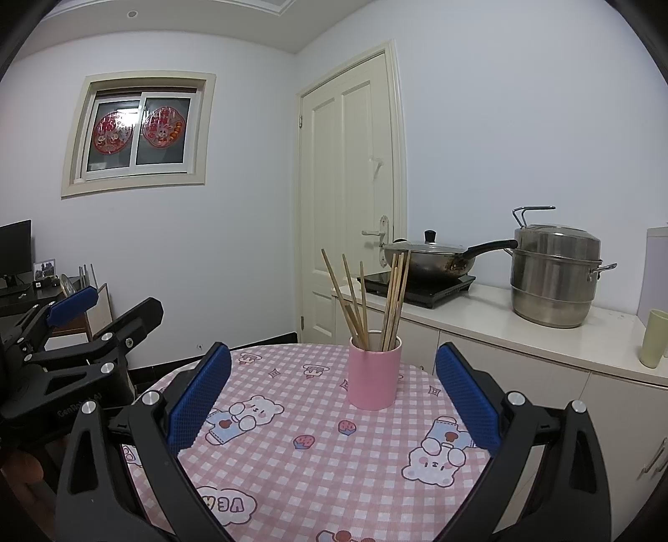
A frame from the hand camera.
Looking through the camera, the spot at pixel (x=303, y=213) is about 179 centimeters away.
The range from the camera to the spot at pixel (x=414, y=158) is 107 centimeters.
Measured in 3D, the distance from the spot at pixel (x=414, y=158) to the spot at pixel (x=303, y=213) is 94 centimeters.
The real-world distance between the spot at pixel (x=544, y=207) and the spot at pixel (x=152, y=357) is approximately 212 centimeters.
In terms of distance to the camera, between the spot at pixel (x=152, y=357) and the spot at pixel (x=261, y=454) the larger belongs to the spot at pixel (x=152, y=357).
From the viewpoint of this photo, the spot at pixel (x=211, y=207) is 153 centimeters away.
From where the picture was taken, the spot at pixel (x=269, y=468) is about 24 centimeters away.
